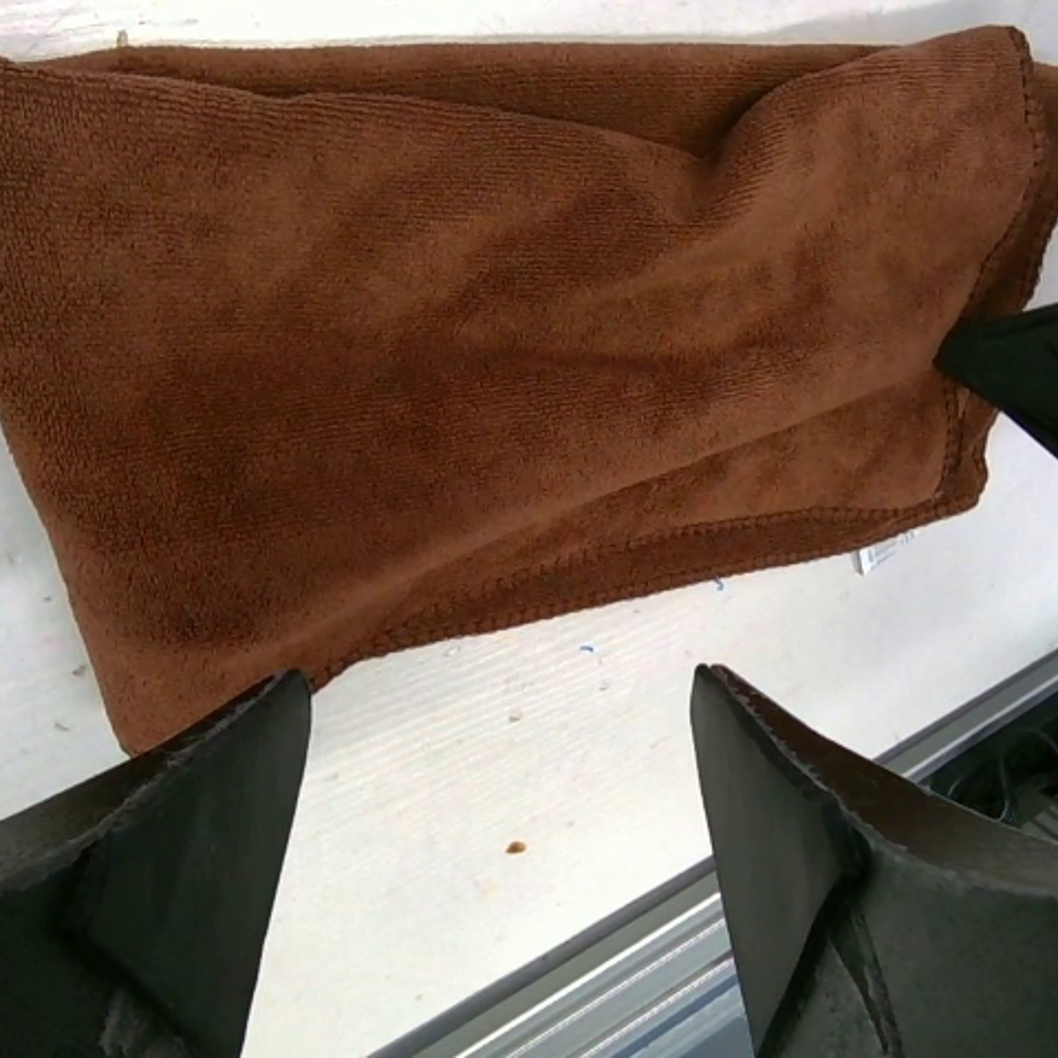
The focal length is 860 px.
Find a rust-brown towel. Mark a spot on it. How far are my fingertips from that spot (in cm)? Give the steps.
Where the fingertips would meet: at (502, 678), depth ≈ 14.8 cm
Rust-brown towel: at (386, 347), depth ≈ 19.2 cm
Ahead = object depth − fingertip depth = 19.2 − 14.8 = 4.4 cm
Right of the fingertips ≈ -2.8 cm
Down from the fingertips ≈ -6.7 cm
Total distance = √(ahead² + right² + down²) = √(4.4² + (-2.8)² + (-6.7)²) = 8.5 cm
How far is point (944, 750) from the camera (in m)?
0.393
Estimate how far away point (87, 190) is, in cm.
15.0
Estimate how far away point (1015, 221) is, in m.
0.256
